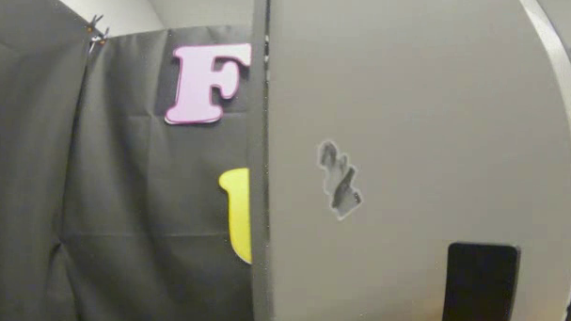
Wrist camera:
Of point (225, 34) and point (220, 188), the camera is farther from point (225, 34).
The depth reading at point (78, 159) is 79.0 cm.
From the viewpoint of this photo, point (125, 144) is 84.0 cm away.
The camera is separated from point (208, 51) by 96.3 cm.
